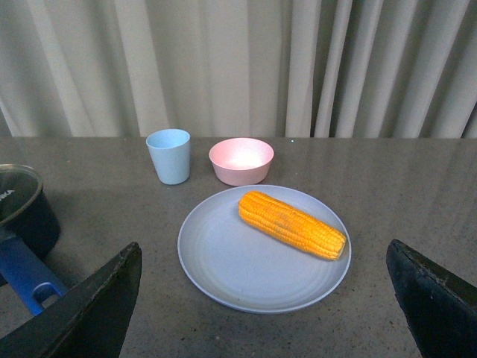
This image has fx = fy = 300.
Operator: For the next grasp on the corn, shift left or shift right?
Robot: Right.
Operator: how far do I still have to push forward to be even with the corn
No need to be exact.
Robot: 10 inches.
